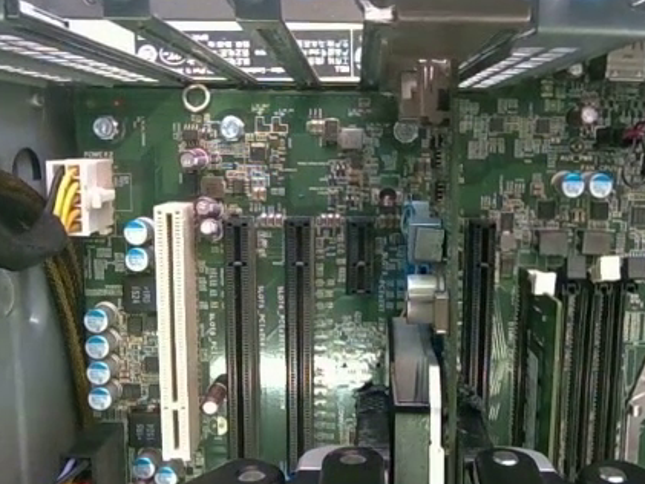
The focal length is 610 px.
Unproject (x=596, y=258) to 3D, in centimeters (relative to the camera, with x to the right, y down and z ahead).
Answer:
(9.1, 0.5, 19.2)

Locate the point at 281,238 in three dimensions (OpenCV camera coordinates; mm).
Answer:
(-14, -1, 209)

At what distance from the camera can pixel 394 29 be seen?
0.326 feet

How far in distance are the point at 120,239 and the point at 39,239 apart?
0.153 feet

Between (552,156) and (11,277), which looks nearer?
(11,277)

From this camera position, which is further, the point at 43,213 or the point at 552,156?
the point at 552,156

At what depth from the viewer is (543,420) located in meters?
0.199

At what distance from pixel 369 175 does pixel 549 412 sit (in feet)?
0.324

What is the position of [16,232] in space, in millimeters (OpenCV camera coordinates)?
(-78, -3, 161)

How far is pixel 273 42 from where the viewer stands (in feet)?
0.383

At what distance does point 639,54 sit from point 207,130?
142mm

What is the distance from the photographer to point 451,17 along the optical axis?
0.092 meters

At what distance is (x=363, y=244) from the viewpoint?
0.206m

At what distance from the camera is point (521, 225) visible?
20.3 centimetres

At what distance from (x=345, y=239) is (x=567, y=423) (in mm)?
104

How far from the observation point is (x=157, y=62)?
0.156 m

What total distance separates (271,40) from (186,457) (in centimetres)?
14.9

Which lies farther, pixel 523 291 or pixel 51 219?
pixel 523 291

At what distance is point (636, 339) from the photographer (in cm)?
20.7

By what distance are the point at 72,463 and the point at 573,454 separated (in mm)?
171

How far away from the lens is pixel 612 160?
0.650 ft
